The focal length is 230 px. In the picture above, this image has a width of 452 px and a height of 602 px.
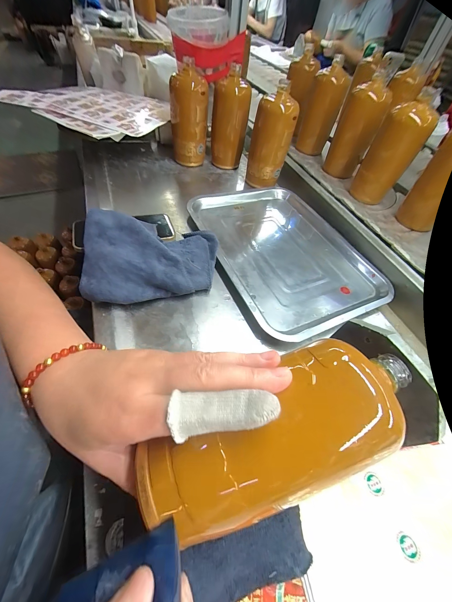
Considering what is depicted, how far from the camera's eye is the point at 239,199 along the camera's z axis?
50.7 centimetres

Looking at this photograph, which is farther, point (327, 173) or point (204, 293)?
point (327, 173)

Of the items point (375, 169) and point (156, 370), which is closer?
point (156, 370)

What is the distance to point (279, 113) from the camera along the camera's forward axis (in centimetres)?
46.7

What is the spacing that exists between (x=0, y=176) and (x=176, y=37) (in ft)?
6.191

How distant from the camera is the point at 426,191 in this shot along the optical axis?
45.0cm

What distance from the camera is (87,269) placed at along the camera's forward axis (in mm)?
314

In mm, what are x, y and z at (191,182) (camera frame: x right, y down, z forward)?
(-81, -281, 547)

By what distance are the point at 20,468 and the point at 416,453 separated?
0.354m

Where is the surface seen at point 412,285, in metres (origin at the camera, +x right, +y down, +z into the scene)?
(0.304, -0.025, 0.376)

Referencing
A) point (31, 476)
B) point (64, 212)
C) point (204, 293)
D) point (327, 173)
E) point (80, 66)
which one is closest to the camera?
point (31, 476)

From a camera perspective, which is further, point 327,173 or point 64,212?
point 64,212

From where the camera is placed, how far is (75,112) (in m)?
0.518

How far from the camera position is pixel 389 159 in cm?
47.6

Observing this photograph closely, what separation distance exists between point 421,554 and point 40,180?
2405mm

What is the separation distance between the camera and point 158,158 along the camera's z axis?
60.8 centimetres

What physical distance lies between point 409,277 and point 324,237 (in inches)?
6.59

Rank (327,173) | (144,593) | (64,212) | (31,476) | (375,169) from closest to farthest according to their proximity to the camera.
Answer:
1. (144,593)
2. (31,476)
3. (375,169)
4. (327,173)
5. (64,212)

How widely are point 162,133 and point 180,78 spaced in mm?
173

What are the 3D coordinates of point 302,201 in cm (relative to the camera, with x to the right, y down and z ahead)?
(17.7, -23.2, 53.4)

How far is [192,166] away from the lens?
598mm

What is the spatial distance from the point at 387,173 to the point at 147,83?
29.92 inches

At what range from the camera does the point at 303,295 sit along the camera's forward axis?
379 millimetres
